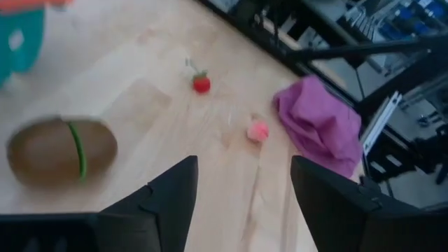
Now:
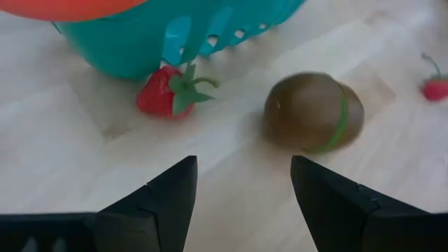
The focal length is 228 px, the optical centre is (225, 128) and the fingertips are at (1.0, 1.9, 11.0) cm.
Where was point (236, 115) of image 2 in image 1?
out of view
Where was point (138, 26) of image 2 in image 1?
out of view
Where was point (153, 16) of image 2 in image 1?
out of view
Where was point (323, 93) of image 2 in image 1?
[53, 137]
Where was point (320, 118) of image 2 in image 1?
[58, 159]
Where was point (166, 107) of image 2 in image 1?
out of view
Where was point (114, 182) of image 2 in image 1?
out of view
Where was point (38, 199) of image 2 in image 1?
out of view
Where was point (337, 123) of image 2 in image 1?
[78, 158]
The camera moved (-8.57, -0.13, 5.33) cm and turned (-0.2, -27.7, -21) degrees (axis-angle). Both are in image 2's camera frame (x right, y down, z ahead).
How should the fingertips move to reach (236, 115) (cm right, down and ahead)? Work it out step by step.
In image 1: out of view, so can't triangulate
Estimated depth ≈ 16.4 cm
Right of the camera = (x − centre x) × depth / focal length = (236 − 225) × 16.4 / 228 = 0.8 cm
Down from the camera = (y − centre y) × depth / focal length = (115 − 128) × 16.4 / 228 = -0.9 cm
From the fingertips = (right, down, depth) − fingertips = (0.8, -0.9, 16.4) − (1.0, 1.9, 11.0) = (-0.2, -2.8, 5.4) cm
Between the fingers? no
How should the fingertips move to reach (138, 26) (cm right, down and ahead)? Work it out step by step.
In image 1: out of view, so can't triangulate
Estimated depth ≈ 10.4 cm
Right of the camera = (x − centre x) × depth / focal length = (138 − 225) × 10.4 / 228 = -4.0 cm
Down from the camera = (y − centre y) × depth / focal length = (26 − 128) × 10.4 / 228 = -4.7 cm
From the fingertips = (right, down, depth) − fingertips = (-4.0, -4.7, 10.4) − (1.0, 1.9, 11.0) = (-5.0, -6.6, -0.6) cm
Between the fingers? no
